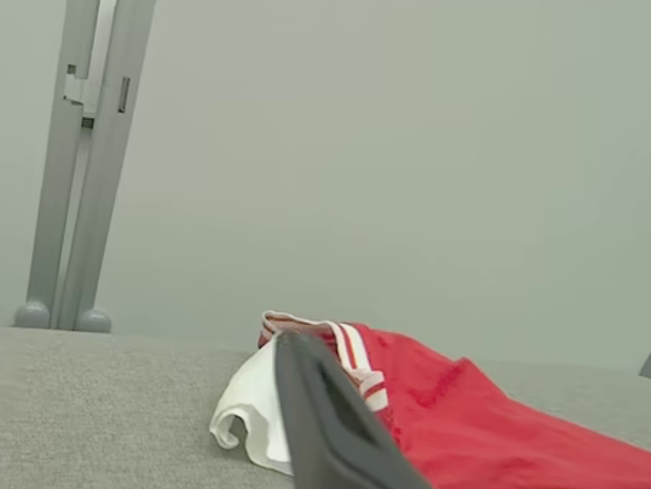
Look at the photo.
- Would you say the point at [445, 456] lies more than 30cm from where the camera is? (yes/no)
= yes
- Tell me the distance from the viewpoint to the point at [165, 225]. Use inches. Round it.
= 30
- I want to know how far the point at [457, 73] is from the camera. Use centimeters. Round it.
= 87
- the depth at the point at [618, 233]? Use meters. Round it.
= 1.09
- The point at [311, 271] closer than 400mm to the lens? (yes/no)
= no
